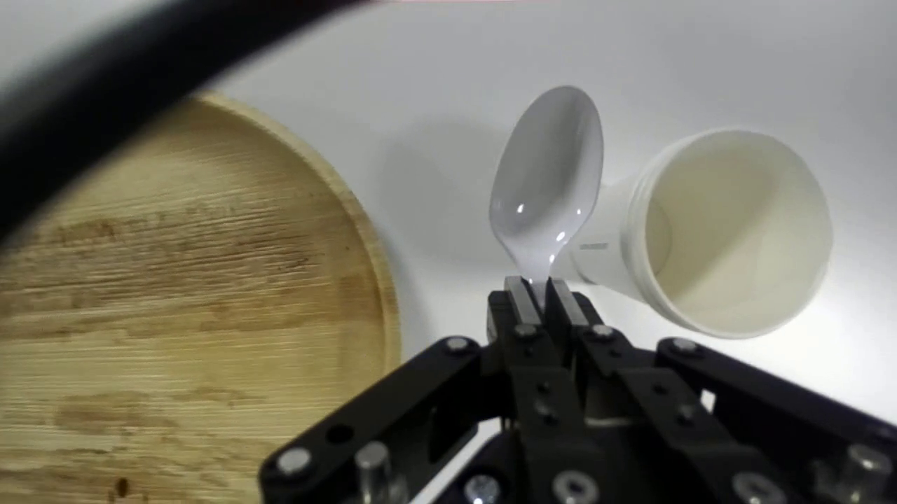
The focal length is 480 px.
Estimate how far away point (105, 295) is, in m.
0.241
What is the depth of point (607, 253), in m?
0.219
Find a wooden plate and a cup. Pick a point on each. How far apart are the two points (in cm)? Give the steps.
Wooden plate: pixel (211, 316), depth ≈ 24.6 cm
Cup: pixel (736, 230), depth ≈ 23.4 cm
Offset across the image ≈ 26.5 cm
Depth offset = 24.6 - 23.4 = 1.2 cm
Straight-line distance = sqrt(offset across the image^2 + depth offset^2) = sqrt(26.5^2 + 1.2^2) = 26.5 cm
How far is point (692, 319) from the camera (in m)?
0.177
